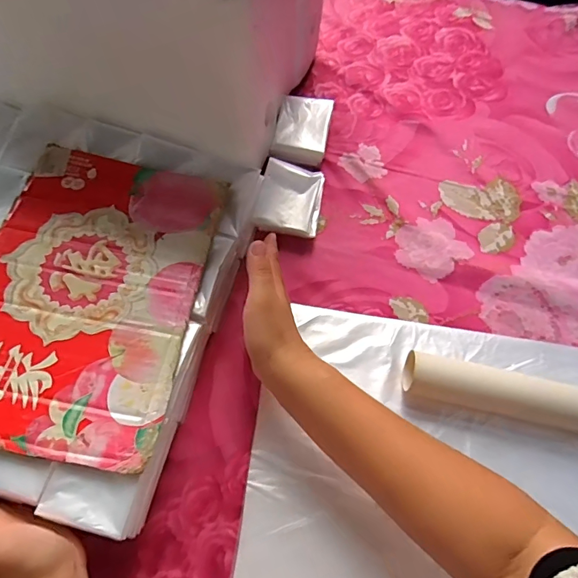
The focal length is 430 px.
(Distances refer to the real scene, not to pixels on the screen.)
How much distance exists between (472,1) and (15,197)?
0.707 metres

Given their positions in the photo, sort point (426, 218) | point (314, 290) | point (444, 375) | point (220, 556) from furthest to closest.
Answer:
point (426, 218), point (314, 290), point (444, 375), point (220, 556)

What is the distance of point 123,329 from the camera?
36.2cm

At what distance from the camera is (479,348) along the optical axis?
16.85 inches

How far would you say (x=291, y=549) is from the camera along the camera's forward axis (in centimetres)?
34.7

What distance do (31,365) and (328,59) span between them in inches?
21.20

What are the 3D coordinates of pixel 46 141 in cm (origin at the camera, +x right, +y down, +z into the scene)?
(-25.5, -15.5, 45.0)

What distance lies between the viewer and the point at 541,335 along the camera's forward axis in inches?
17.40

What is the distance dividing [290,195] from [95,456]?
1.025 feet

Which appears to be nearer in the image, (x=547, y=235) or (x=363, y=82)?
(x=547, y=235)

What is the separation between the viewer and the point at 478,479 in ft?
0.944

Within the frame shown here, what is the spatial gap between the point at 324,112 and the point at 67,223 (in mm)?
319

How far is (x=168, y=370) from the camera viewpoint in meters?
0.348

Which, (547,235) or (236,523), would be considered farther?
(547,235)

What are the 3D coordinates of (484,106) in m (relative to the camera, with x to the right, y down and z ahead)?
(0.266, -0.249, 0.583)

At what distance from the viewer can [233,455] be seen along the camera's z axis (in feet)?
1.237

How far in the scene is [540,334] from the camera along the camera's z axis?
1.453 ft

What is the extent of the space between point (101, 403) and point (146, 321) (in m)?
0.074

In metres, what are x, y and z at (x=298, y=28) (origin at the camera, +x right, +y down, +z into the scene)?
(0.011, -0.308, 0.505)

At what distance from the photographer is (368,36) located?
2.072ft

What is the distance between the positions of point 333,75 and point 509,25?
300 mm

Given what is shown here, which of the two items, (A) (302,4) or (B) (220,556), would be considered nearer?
(B) (220,556)

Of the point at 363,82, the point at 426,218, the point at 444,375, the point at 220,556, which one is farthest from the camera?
the point at 363,82
